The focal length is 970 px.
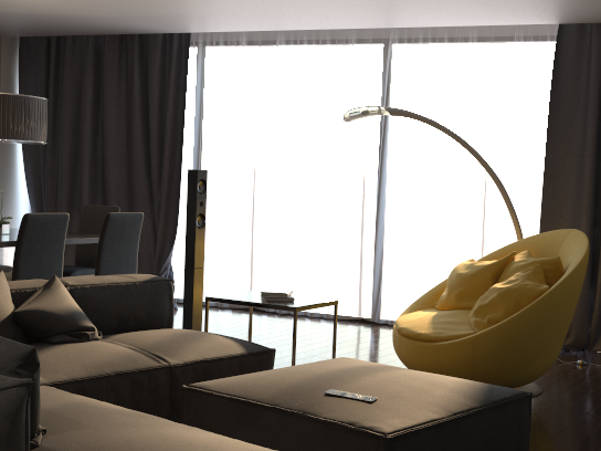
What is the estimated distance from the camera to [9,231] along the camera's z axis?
23.0ft

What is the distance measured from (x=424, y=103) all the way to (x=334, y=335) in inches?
130

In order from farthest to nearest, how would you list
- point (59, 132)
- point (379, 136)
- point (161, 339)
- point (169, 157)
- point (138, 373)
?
1. point (59, 132)
2. point (169, 157)
3. point (379, 136)
4. point (161, 339)
5. point (138, 373)

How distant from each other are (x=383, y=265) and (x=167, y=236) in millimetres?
2174

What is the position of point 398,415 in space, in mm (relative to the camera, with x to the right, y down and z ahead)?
(356, 689, 3517)

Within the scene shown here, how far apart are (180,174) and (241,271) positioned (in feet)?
3.55

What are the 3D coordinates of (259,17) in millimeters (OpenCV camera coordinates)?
(-320, -1639, 7688)

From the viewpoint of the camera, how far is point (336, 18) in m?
7.54

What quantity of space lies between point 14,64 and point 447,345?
623cm

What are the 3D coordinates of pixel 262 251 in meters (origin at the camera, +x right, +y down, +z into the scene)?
(-0.34, 0.24, 8.94)

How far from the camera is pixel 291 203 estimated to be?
28.9 feet

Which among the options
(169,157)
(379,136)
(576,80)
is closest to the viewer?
(576,80)

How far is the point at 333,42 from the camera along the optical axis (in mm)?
8648

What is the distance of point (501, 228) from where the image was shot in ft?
26.0

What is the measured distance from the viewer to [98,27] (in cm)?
869

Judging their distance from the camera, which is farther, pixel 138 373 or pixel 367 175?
pixel 367 175

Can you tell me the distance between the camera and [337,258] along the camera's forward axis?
342 inches

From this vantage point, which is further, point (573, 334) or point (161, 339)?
point (573, 334)

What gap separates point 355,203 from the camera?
28.1 feet

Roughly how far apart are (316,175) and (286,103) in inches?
28.5

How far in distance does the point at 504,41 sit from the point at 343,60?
1465mm

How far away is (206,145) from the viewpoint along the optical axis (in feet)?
30.3

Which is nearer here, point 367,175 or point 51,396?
point 51,396
